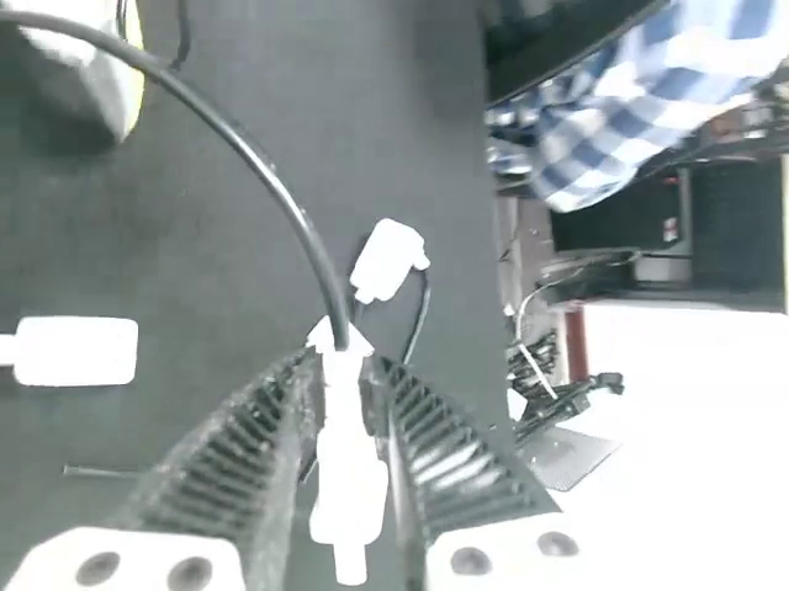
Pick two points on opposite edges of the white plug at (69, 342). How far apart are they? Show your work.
Physical size ≈ 3.3 cm
Opposite edges: (69, 317), (69, 385)
Size in pixels = 385 - 317 = 68 px
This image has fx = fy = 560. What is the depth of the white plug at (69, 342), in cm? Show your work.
Distance from the camera = focal length · physical size / size in pixels = 560 · 3.3 / 68 = 27.2 cm
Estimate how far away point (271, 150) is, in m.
0.347
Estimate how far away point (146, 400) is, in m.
0.300
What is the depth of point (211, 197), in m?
0.323
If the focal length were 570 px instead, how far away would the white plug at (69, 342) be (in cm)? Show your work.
Distance from the camera = focal length · physical size / size in pixels = 570 · 3.3 / 68 = 27.7 cm
